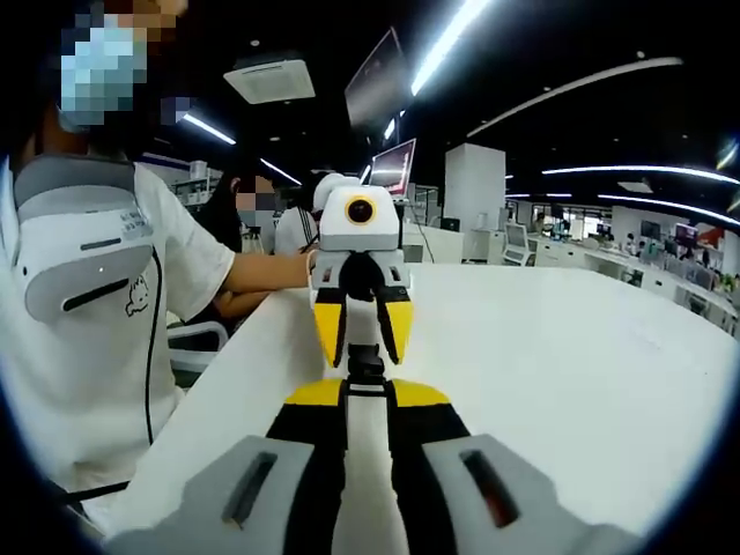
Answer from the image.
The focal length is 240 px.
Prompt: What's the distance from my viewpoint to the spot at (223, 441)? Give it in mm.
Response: roughly 108 millimeters

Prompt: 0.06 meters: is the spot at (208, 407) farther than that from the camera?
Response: yes

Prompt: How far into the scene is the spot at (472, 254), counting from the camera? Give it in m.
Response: roughly 4.228 meters

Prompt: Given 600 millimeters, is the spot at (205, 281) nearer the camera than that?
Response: yes

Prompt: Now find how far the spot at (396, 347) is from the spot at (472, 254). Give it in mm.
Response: roughly 4504 millimeters

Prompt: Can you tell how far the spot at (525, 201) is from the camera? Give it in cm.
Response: roughly 481.8 centimeters

